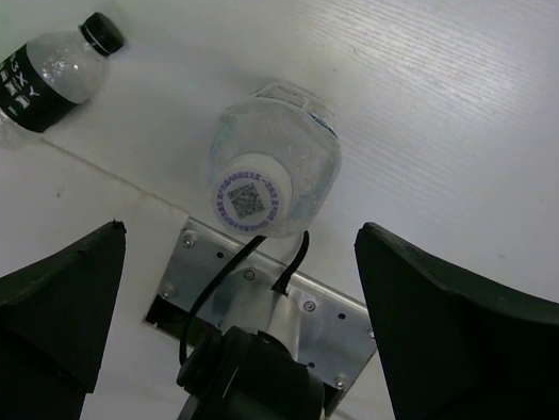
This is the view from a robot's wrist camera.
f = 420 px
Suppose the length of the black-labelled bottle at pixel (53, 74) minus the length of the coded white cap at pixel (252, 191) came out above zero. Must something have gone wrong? no
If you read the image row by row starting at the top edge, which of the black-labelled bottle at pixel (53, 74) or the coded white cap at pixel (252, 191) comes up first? the black-labelled bottle
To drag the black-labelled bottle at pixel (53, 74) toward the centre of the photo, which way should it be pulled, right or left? right
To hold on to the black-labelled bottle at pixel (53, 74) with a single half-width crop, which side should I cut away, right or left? right
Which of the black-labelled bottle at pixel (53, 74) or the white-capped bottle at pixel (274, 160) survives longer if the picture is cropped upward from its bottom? the black-labelled bottle
